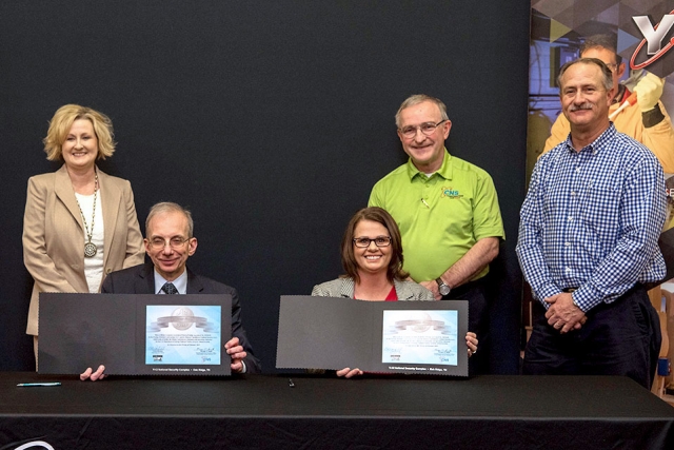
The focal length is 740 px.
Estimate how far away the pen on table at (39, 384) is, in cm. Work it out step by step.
Edges: (16, 385), (61, 384)
Real size ≈ 12.7 cm
Size in pixels = √((61 − 16)² + (385 − 384)²) = 45 px
Distance from the camera = focal length × real size / size in pixels = 740 × 12.7 / 45 = 208.8 cm
